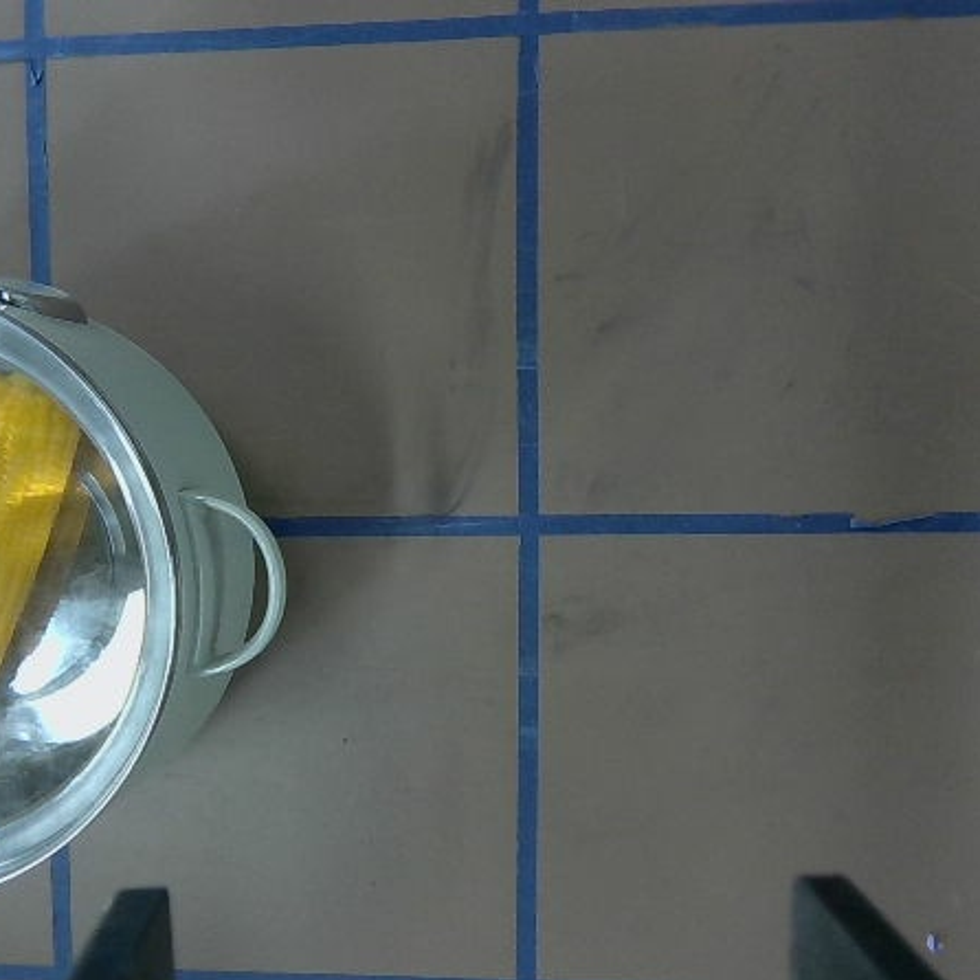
How much more must the gripper move forward for its fingers to be level with the pot at x=201, y=640 in mm? Return JSON.
Answer:
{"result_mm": 241}
For the next grasp on the pot at x=201, y=640, shift left or shift right? Return JSON.
Answer:
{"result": "left"}
